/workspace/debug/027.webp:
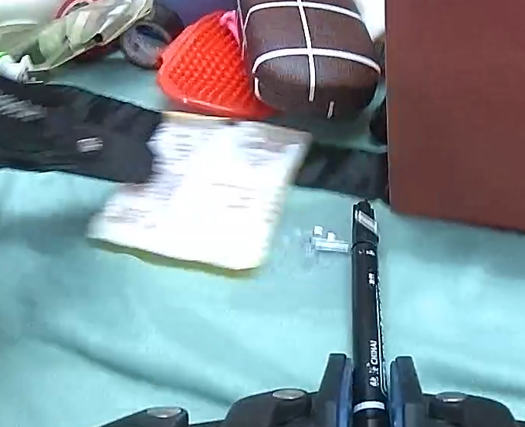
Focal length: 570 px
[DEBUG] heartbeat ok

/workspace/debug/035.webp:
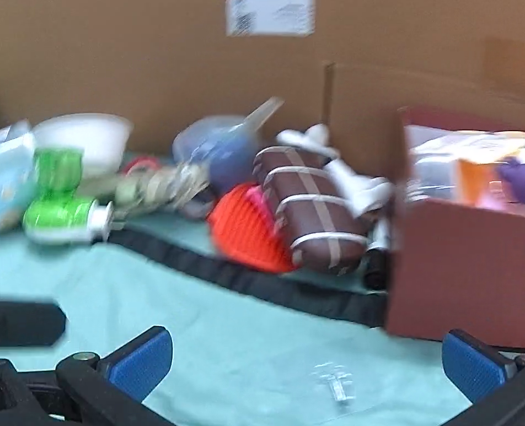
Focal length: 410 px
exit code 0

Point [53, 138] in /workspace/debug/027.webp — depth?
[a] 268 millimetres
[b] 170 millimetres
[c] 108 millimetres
b
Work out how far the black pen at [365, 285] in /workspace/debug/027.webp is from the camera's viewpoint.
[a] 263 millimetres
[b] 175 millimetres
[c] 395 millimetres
b
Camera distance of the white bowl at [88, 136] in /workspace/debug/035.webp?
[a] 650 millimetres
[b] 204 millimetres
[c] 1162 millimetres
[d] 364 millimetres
d
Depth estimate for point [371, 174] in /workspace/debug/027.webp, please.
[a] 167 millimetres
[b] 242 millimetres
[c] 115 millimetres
b
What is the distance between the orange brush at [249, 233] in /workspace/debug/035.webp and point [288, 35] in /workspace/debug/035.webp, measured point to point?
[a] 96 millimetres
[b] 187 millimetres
b
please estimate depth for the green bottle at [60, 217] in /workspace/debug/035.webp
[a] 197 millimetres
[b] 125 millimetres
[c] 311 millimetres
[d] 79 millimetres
c
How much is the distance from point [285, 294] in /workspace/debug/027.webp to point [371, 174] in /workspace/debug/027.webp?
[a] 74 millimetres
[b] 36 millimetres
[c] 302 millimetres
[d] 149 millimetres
a
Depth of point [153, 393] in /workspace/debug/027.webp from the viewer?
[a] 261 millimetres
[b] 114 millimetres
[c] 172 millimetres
c
